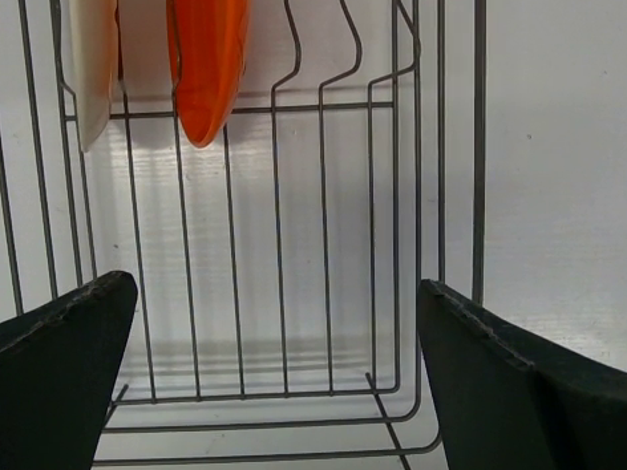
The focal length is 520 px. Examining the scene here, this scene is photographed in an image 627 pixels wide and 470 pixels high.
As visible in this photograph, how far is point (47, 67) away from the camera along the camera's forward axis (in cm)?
32.9

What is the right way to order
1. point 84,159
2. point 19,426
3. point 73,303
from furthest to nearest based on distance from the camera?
point 84,159, point 73,303, point 19,426

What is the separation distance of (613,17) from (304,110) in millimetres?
212

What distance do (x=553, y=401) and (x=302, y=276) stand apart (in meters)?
0.294

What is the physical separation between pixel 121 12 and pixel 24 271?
186mm

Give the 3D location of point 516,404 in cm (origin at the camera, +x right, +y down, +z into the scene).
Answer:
(3.2, 2.7, 8.3)

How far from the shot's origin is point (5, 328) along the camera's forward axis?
98mm

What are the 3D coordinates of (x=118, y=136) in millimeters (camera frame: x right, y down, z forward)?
(-129, -66, 341)

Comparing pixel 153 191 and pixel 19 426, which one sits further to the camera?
pixel 153 191

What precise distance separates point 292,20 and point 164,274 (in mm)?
190

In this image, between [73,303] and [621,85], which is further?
[621,85]

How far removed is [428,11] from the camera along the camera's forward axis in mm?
339

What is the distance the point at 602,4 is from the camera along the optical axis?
34.4cm

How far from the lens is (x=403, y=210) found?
14.15 inches

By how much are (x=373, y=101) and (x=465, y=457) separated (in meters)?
0.274

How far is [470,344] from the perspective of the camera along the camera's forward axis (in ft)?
0.339

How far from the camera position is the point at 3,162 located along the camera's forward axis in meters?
0.338

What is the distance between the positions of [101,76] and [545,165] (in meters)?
0.285

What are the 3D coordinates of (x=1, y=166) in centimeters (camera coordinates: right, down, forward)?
(-21.1, -4.6, 34.2)

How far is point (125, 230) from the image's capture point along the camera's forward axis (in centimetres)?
35.1

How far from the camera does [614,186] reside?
0.365m

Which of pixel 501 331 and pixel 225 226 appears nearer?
pixel 501 331

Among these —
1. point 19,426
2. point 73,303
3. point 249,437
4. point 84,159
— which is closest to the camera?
point 19,426
